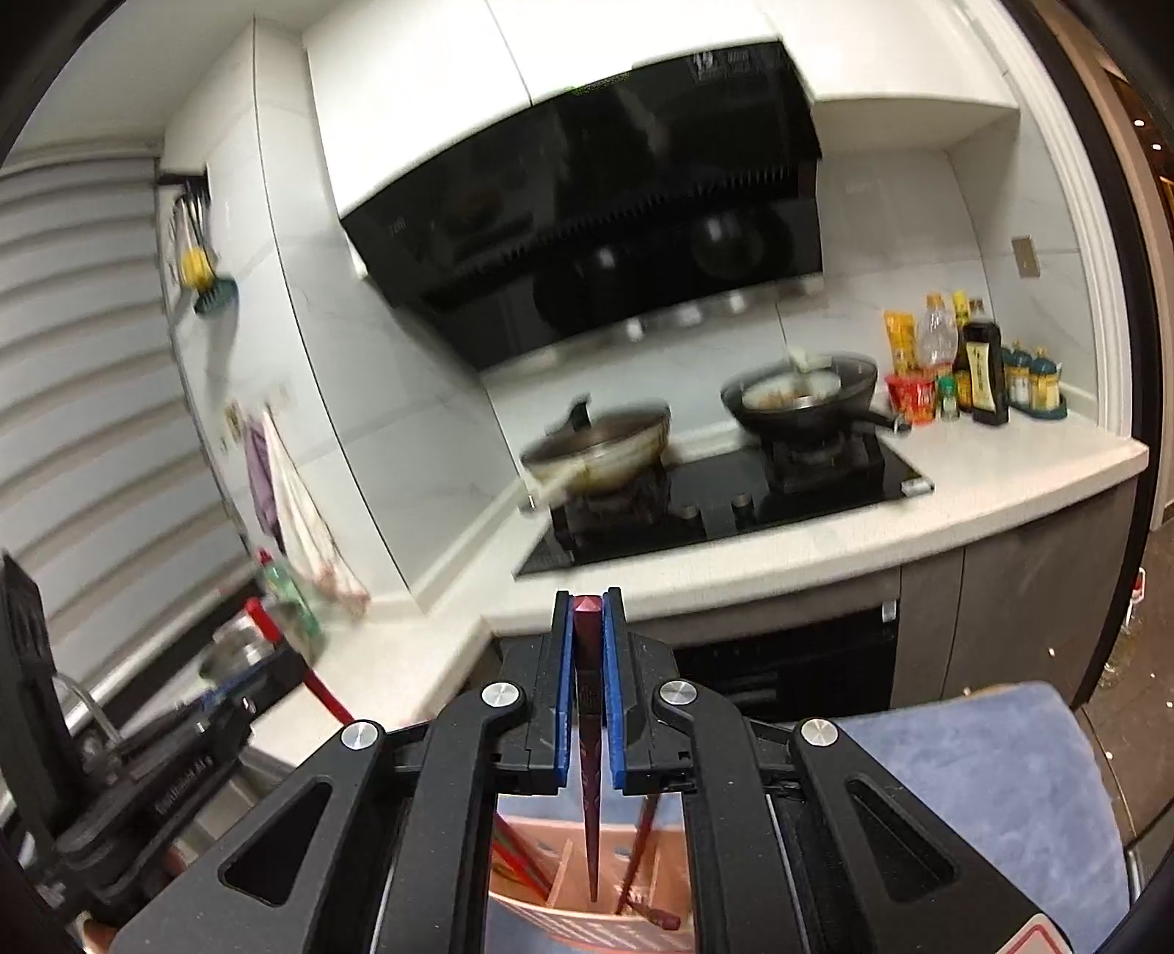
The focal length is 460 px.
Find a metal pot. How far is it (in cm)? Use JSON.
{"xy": [601, 455], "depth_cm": 80.9}
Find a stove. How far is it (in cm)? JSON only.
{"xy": [760, 472], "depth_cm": 88.8}
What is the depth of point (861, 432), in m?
0.732
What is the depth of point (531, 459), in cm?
90.9
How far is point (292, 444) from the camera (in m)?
0.716
